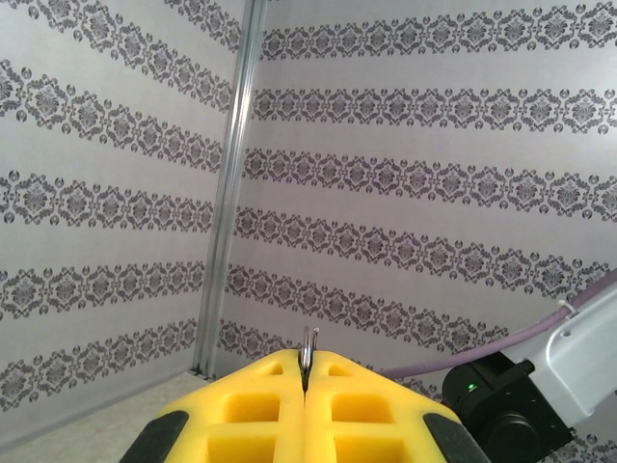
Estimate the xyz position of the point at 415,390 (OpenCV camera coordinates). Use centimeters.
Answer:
(21.1, 28.7, 69.7)

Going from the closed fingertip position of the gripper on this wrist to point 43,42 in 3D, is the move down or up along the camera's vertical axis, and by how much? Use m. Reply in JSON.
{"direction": "up", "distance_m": 0.291}

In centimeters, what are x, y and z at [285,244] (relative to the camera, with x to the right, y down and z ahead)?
(-3.5, 2.1, 82.1)

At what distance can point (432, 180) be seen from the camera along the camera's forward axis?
2.275 feet

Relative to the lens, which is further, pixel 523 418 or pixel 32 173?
pixel 32 173

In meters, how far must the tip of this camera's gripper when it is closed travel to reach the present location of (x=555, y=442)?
0.269

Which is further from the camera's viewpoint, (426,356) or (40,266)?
(426,356)

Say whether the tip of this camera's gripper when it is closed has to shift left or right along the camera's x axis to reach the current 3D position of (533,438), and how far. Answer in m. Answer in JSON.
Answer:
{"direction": "right", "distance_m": 0.157}

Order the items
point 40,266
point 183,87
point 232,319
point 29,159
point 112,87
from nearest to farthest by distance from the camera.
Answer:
1. point 29,159
2. point 40,266
3. point 112,87
4. point 183,87
5. point 232,319

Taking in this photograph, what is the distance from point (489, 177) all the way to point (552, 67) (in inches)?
7.84

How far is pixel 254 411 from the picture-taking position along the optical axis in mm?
73

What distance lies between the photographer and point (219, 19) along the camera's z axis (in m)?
0.784

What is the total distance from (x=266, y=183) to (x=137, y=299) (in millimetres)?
355

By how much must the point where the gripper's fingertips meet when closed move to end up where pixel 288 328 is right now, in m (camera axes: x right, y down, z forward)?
(-0.029, 0.167, 0.720)

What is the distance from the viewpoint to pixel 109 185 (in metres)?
0.622

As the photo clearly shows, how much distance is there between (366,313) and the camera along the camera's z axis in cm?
74.2

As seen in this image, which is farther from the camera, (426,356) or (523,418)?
(426,356)

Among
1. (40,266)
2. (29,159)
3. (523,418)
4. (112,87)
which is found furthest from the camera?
(112,87)

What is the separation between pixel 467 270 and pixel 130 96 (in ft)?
2.128

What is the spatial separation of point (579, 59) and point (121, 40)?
0.733 metres

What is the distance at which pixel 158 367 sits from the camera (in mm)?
785

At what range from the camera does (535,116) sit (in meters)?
0.624

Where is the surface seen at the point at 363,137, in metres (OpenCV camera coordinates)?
(0.122, -0.192, 0.750)

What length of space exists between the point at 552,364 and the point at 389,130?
1.786ft

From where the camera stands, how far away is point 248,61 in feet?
2.773

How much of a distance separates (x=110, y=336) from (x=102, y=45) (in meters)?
0.480

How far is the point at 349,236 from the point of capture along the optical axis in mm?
760
